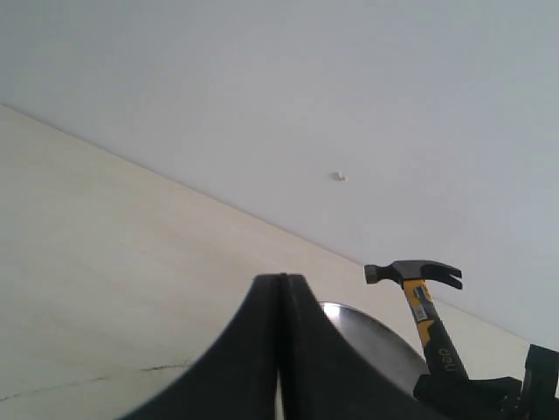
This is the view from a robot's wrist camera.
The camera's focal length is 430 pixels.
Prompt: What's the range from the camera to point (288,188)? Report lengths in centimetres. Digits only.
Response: 66.6

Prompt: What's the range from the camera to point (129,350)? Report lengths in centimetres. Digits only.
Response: 36.7

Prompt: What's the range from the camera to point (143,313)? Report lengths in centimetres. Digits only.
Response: 41.0

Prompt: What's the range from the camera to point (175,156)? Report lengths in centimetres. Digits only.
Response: 65.1

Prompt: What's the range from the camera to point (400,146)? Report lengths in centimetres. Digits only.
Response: 62.2

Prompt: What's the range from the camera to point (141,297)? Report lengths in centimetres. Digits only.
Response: 42.6

